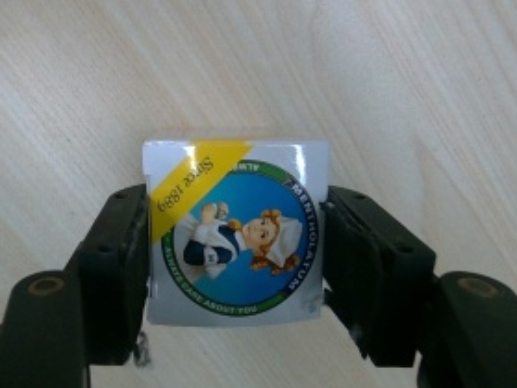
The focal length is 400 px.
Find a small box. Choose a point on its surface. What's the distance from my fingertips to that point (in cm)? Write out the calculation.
Where the fingertips would meet: at (231, 214), depth ~ 11.2 cm
Small box: at (236, 188), depth ~ 8.9 cm
Forward = object depth - fingertip depth = 8.9 - 11.2 = -2.3 cm
Right of the fingertips ~ -0.1 cm
Down from the fingertips ~ -0.7 cm
Total distance = sqrt(forward**2 + right**2 + down**2) = sqrt((-2.3)**2 + (-0.1)**2 + (-0.7)**2) = 2.4 cm
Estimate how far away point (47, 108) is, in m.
0.149
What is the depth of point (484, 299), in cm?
6.4
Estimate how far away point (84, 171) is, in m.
0.154
